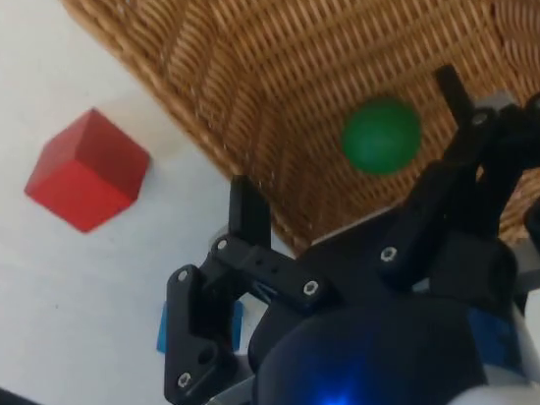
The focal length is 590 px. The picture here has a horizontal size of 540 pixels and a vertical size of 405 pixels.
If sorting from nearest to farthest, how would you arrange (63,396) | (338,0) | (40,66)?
(338,0) < (40,66) < (63,396)

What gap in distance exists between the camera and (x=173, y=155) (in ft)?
1.333

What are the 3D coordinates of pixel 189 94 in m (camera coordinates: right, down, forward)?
(-0.040, -0.054, 0.301)

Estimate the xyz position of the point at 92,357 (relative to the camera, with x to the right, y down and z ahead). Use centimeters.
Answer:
(-17.5, 15.3, 59.2)

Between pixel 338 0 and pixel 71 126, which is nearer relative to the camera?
pixel 338 0

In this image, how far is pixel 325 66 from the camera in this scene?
1.107ft

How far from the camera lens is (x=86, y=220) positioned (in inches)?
14.99

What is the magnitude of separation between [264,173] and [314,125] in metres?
0.048

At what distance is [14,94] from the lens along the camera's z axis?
375 millimetres

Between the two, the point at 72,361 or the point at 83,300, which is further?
the point at 72,361

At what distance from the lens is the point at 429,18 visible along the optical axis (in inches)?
12.58

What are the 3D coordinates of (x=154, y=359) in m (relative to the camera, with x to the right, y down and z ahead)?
(-0.115, 0.156, 0.592)

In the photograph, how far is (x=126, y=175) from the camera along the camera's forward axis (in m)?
0.375

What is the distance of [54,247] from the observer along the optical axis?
1.560 ft

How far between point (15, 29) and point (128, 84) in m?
0.067

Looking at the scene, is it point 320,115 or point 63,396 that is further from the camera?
point 63,396

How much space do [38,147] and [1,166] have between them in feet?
0.115

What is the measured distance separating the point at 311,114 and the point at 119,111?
0.402ft

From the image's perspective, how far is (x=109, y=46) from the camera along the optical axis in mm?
275

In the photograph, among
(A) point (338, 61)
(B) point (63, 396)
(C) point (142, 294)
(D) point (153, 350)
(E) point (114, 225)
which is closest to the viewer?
(A) point (338, 61)

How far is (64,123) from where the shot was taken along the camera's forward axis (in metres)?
0.389

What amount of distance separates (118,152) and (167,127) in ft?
0.116

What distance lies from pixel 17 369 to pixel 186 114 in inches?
17.15
